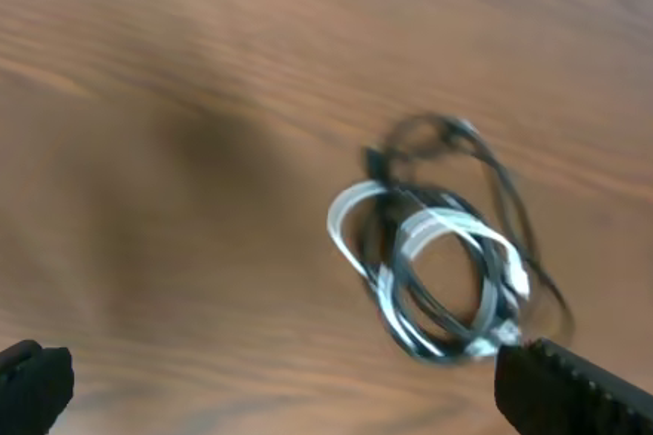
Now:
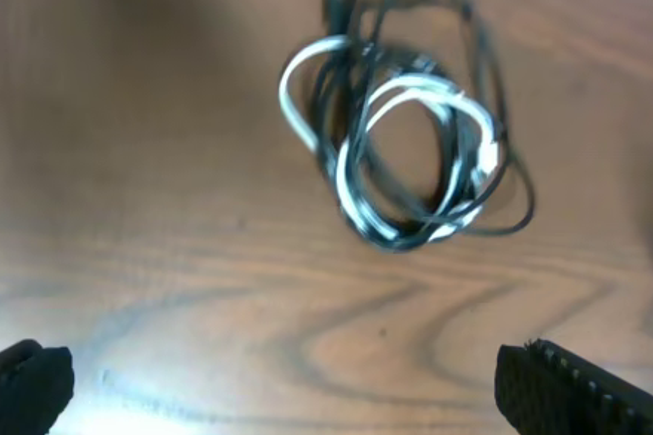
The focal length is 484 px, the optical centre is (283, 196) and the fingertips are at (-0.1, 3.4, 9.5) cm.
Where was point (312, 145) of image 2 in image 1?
[362, 273]
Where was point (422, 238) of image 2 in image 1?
[464, 352]
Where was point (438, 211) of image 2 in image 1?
[477, 327]
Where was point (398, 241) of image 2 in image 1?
[442, 355]
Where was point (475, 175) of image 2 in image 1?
[508, 294]
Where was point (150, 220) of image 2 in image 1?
[219, 334]
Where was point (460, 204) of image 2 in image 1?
[498, 320]
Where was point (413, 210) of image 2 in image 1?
[454, 326]
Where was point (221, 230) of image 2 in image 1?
[281, 344]
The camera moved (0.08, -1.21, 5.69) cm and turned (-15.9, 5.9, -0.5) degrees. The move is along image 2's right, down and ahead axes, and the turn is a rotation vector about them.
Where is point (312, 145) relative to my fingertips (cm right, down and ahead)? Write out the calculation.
Match in image 1: (362, 273)
Lens distortion: small
Corrected for the turn = (362, 273) rotated by (15.9, -5.9, 0.5) degrees = (311, 138)
Parallax in y = 138 - 145 = -7 px, too small to triangulate
Estimated depth ≈ 29.0 cm
Right of the camera = (x - centre x) * depth / focal length = (312 - 283) * 29.0 / 484 = 1.7 cm
Down from the camera = (y - centre y) * depth / focal length = (145 - 196) * 29.0 / 484 = -3.1 cm
From the fingertips = (right, down, depth) - fingertips = (1.7, -3.1, 29.0) - (-0.1, 3.4, 9.5) = (1.8, -6.5, 19.5) cm
Is that point where the fingertips would close? no
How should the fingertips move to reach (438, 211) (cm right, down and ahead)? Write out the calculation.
Match in image 1: (477, 327)
Lens distortion: small
Corrected for the turn = (477, 327) rotated by (15.9, -5.9, 0.5) degrees = (415, 189)
Parallax in x = 415 - 438 = -23 px
Pixels from centre = 415 - 283 = 132 px
Depth = (focal length * move right - pixels from centre * move ahead) / parallax = (484 * 0.08 - 132 * 5.69) / (-23) = (38.72 - 751.08) / (-23) = -712.36 / (-23) = 31.0 cm
Right of the camera = (x - centre x) * depth / focal length = (438 - 283) * 31.0 / 484 = 9.9 cm
Down from the camera = (y - centre y) * depth / focal length = (211 - 196) * 31.0 / 484 = 1.0 cm
From the fingertips = (right, down, depth) - fingertips = (9.9, 1.0, 31.0) - (-0.1, 3.4, 9.5) = (10.0, -2.4, 21.5) cm
Is that point where the fingertips would close? no
